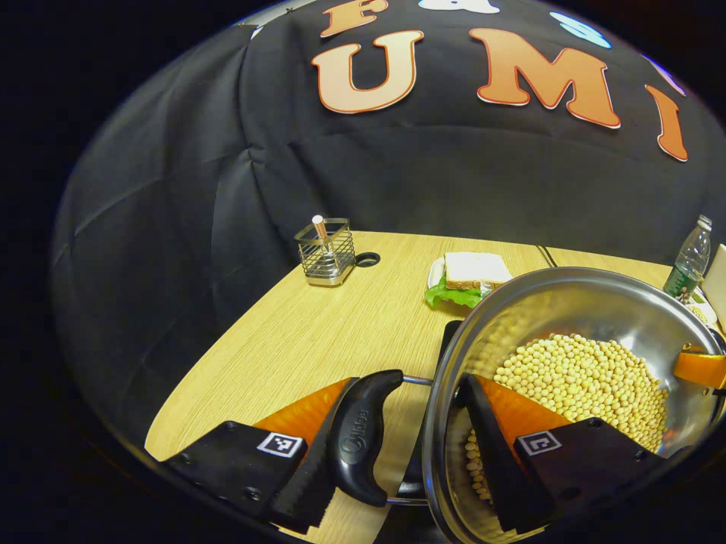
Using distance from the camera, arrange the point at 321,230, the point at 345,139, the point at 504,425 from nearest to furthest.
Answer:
the point at 504,425
the point at 321,230
the point at 345,139

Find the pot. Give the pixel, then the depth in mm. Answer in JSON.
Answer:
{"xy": [573, 301], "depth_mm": 137}

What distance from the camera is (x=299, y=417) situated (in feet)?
0.283

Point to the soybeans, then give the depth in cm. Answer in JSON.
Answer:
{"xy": [588, 378], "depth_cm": 10.3}

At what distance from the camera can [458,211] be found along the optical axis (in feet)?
1.861

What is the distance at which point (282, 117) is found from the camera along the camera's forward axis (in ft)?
1.940

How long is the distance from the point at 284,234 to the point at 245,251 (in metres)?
0.155

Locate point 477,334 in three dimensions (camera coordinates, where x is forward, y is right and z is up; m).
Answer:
(0.120, 0.063, -0.040)

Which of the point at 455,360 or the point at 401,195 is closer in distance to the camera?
the point at 455,360

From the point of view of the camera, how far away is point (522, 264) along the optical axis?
412 millimetres

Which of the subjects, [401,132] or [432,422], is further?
[401,132]

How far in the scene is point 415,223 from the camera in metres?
0.643

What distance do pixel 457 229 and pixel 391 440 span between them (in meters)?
0.571

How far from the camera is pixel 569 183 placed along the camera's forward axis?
382 millimetres

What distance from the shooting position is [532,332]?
0.152 m

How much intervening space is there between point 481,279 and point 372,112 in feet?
1.784

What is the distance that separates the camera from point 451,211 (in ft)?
1.887

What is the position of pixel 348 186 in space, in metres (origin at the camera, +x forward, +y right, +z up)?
(0.666, -0.051, 0.282)

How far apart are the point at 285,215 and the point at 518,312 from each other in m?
0.765

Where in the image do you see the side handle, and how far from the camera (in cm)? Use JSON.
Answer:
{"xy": [365, 434], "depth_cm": 7.5}
